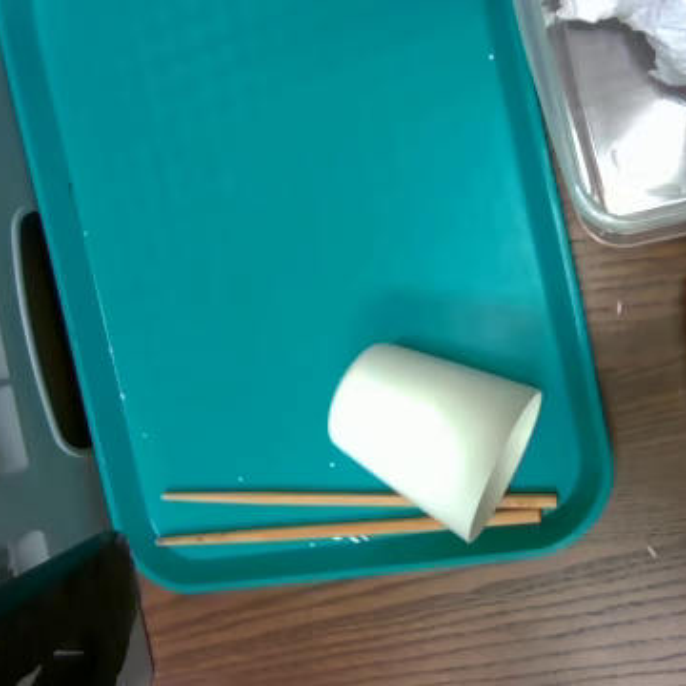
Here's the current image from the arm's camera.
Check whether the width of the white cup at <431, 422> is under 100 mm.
Yes

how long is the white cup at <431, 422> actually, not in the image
~98 mm

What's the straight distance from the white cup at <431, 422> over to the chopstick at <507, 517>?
~88 mm

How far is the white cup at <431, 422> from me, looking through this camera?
~268 mm

